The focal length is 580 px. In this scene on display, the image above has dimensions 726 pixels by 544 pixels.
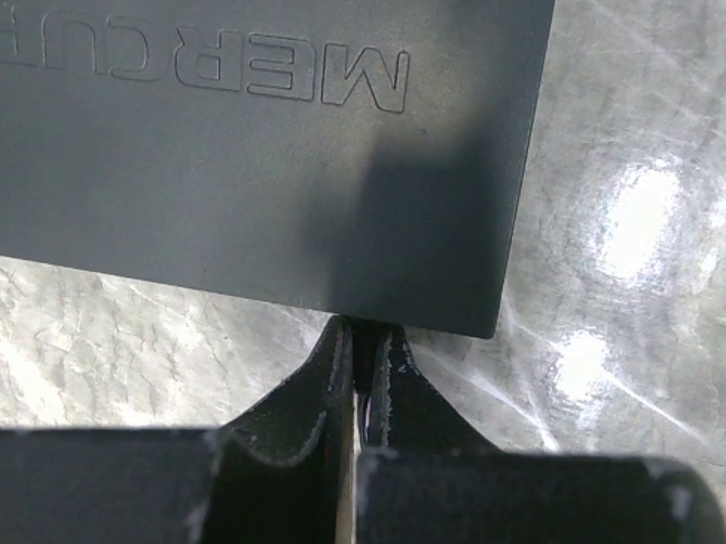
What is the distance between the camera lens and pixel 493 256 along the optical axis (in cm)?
11.7

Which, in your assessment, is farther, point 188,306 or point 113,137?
point 188,306

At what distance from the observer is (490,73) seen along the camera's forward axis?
10.8 centimetres

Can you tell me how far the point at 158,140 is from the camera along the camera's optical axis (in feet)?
0.401

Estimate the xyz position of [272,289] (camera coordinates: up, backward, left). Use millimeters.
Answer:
(-4, -127, 19)

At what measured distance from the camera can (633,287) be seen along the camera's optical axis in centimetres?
13.6

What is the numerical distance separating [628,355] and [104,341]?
0.144 meters

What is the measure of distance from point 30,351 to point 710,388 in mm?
190

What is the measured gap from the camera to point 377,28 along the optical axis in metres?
0.109

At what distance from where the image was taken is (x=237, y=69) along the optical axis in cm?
11.5

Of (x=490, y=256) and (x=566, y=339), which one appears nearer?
(x=490, y=256)

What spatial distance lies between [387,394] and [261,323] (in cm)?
7.3

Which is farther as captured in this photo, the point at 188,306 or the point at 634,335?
the point at 188,306

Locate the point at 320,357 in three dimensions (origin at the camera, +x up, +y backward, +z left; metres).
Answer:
(-0.017, -0.115, 0.008)

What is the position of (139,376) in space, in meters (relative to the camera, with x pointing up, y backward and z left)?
(-0.031, -0.174, 0.065)

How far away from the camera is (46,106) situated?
0.124 metres

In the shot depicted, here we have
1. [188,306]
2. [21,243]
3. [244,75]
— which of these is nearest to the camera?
[244,75]

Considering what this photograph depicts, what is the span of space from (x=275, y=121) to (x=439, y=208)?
0.037m

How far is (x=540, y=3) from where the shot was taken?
0.104m

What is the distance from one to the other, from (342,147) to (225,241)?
0.107 feet

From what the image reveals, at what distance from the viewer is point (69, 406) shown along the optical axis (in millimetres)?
183

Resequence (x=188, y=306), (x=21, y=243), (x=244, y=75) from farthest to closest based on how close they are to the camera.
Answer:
(x=188, y=306), (x=21, y=243), (x=244, y=75)

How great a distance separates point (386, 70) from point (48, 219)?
0.081m
